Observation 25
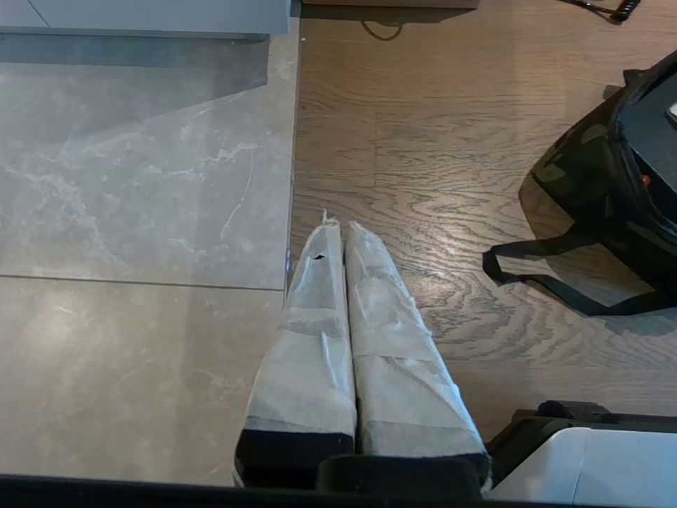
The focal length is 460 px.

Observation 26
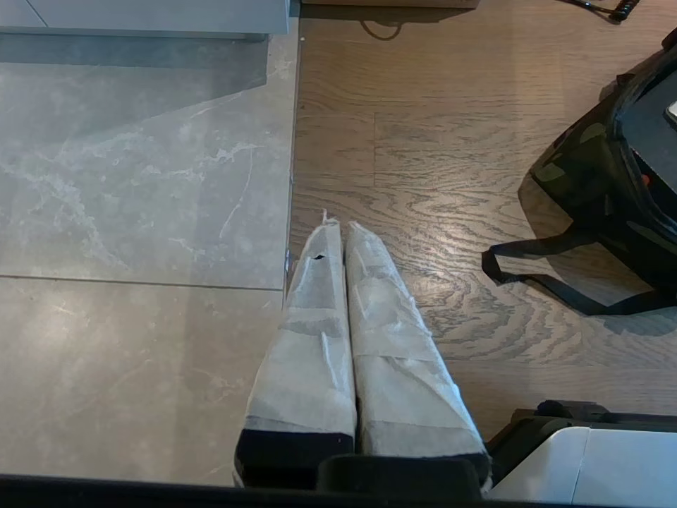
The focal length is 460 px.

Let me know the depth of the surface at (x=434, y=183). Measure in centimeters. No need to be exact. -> 72cm
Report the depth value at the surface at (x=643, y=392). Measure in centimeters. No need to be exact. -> 67cm
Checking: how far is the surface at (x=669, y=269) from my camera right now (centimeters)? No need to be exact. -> 62cm
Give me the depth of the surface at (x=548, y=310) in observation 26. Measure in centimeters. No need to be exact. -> 69cm
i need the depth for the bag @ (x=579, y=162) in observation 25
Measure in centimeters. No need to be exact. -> 63cm
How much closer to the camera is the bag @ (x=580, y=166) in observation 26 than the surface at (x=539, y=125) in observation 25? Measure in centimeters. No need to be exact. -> 13cm
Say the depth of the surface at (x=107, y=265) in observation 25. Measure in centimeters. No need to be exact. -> 66cm
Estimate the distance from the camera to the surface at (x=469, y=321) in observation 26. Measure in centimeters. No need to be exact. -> 68cm
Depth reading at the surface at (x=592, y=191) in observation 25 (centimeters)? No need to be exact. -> 63cm
